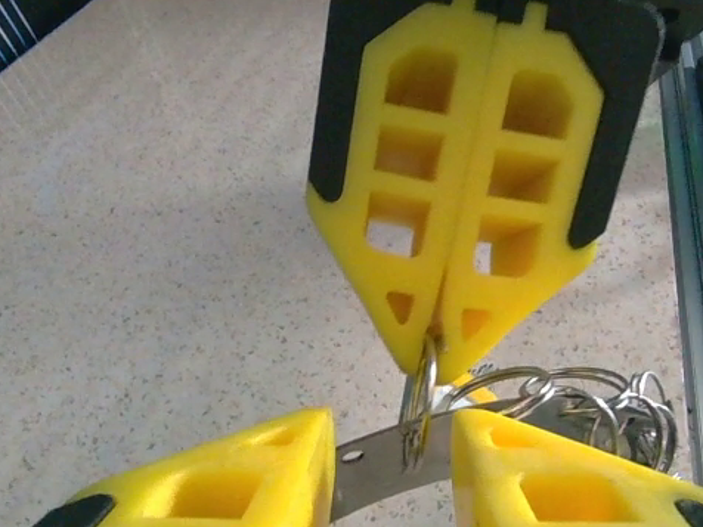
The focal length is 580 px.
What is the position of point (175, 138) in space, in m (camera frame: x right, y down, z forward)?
(-0.160, -0.115, 0.526)

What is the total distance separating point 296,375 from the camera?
34.5 centimetres

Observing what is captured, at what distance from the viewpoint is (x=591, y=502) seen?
71 millimetres

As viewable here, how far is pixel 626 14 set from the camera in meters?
0.084

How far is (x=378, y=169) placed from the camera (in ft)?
0.326

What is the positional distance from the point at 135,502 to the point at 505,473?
0.043 metres

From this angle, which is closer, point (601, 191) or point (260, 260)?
point (601, 191)

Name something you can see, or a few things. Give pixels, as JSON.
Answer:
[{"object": "keyring", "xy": [421, 403]}]

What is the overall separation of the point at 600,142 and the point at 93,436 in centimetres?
33.5

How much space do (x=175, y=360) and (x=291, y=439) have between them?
0.997ft

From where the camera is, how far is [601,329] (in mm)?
329

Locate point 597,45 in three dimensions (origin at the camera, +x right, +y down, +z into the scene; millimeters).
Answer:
(38, -34, 85)

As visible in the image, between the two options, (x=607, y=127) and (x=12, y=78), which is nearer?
(x=607, y=127)

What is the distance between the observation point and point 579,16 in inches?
3.32

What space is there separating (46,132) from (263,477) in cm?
59.4

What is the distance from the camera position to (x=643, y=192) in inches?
15.40

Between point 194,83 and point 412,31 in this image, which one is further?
point 194,83

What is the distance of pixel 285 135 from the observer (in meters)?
0.503
